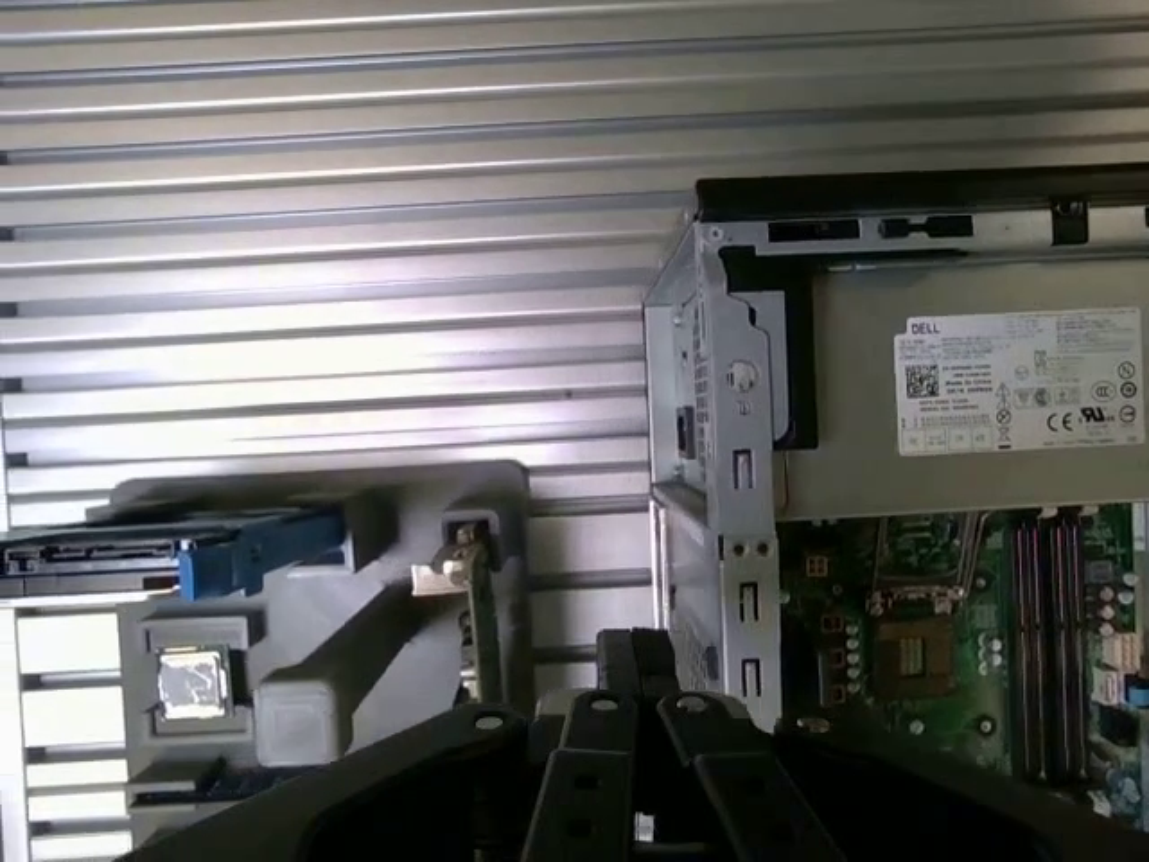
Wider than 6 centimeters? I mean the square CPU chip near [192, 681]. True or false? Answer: False.
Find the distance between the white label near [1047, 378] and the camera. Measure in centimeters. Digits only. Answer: 21.7
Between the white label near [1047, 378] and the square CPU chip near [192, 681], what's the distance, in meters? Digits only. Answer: 0.396
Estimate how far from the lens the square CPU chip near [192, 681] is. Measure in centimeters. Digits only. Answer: 35.9
